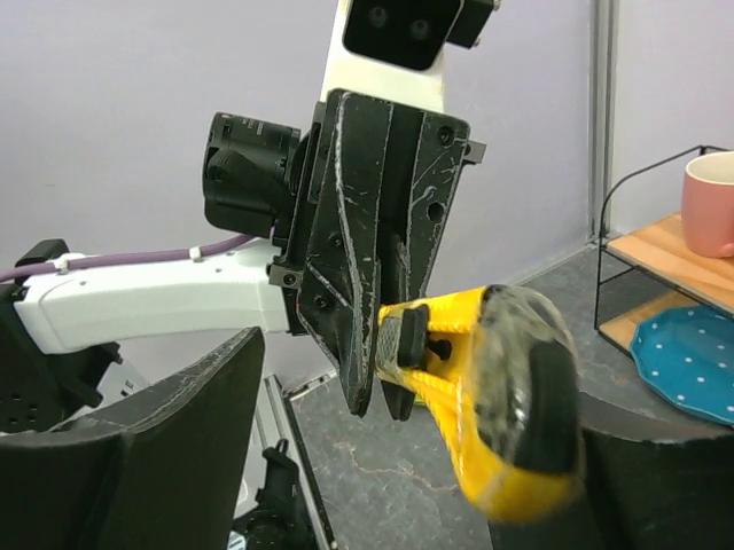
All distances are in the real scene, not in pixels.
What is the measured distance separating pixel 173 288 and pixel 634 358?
0.582 meters

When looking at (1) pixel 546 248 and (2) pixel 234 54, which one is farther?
(1) pixel 546 248

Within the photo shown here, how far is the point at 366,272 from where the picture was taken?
0.163 meters

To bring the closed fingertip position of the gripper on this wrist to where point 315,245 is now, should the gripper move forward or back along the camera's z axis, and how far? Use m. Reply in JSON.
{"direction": "forward", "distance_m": 0.051}

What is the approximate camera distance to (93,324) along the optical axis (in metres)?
0.312

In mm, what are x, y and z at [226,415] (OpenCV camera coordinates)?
(-33, 33, 107)

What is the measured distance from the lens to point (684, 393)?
1.808 ft

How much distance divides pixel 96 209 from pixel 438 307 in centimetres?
63.1

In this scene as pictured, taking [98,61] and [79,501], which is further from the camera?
[98,61]

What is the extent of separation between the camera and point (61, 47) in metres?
0.506

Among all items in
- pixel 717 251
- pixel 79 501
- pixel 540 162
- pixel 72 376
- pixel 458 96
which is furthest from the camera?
pixel 540 162

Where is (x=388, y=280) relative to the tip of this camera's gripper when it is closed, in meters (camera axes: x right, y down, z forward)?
(0.011, -0.019, 0.024)

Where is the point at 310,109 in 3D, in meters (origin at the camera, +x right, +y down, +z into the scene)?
(-0.077, -0.236, 0.633)

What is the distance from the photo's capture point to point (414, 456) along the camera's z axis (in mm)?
611

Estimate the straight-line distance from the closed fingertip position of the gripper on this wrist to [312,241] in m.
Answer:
0.066

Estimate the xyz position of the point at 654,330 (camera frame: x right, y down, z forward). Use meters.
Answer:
(0.413, 0.078, 0.634)

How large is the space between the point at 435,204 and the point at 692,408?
52.9 cm

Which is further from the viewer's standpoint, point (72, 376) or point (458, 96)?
point (458, 96)

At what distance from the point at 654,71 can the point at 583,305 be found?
1.264ft

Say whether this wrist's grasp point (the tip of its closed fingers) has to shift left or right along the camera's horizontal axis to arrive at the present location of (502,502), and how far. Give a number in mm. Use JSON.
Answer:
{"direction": "right", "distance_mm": 20}

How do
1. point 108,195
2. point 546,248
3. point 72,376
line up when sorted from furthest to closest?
1. point 546,248
2. point 108,195
3. point 72,376

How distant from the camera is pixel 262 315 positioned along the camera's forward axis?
311 millimetres

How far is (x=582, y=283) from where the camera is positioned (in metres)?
0.798

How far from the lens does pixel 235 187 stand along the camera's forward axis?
26.5 centimetres

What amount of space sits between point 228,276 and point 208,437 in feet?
0.705

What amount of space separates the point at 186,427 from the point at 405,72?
17.3cm

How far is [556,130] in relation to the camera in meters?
0.801
